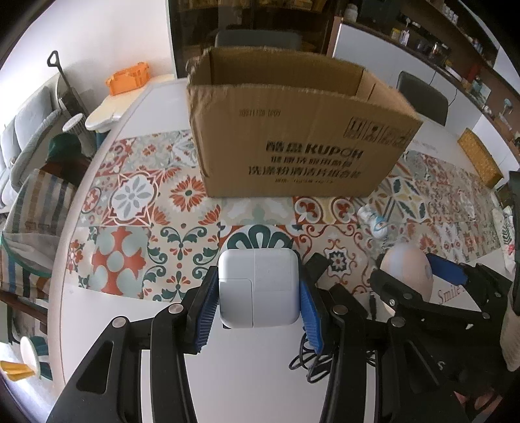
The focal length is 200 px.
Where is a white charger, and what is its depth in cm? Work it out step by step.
Location: (257, 287)
Edges: (219, 289), (299, 287)
Size in the image = √((299 − 219)² + (289 − 287)²) = 80 px
Actual size ≈ 4.1 cm
Depth = focal length × actual size / size in the image = 200 × 4.1 / 80 = 10.2 cm
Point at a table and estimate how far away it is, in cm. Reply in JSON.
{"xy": [247, 374], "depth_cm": 15.7}
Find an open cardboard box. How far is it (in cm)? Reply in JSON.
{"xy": [292, 137], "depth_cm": 16.3}
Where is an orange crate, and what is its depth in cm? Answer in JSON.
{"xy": [127, 78], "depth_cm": 84.9}
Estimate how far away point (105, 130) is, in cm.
84.1
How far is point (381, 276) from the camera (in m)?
0.127
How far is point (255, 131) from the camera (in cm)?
15.6
